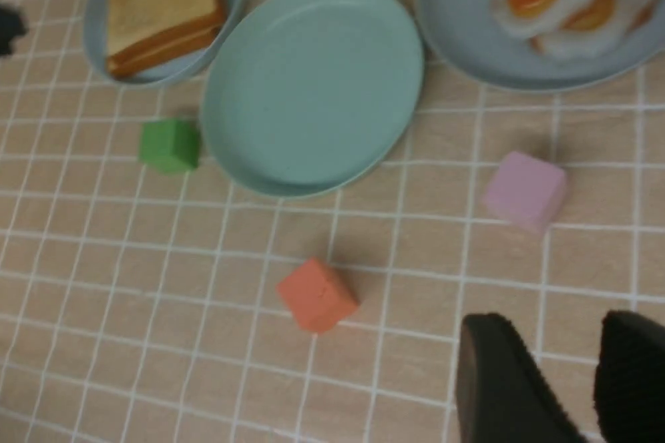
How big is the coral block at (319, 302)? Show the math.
Actual size ≈ 4.5 cm
Edges: (295, 270), (335, 323)
Size in the image = √((335 − 295)² + (323 − 270)²) = 66 px
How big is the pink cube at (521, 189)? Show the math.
Actual size ≈ 4.3 cm
Edges: (493, 177), (560, 206)
Size in the image = √((560 − 493)² + (206 − 177)²) = 73 px
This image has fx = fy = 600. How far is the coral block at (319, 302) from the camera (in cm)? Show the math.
Distance = focal length × actual size ÷ size in the image = 600 × 4.5 ÷ 66 = 40.9 cm
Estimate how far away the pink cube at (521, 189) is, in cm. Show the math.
Distance = focal length × actual size ÷ size in the image = 600 × 4.3 ÷ 73 = 35.3 cm
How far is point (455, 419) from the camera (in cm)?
36.7
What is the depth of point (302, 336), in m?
0.42
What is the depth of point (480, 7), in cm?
43.8
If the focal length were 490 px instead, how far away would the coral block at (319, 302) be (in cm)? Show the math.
Distance = focal length × actual size ÷ size in the image = 490 × 4.5 ÷ 66 = 33.4 cm
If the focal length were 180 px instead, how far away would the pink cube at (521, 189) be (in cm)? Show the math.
Distance = focal length × actual size ÷ size in the image = 180 × 4.3 ÷ 73 = 10.6 cm
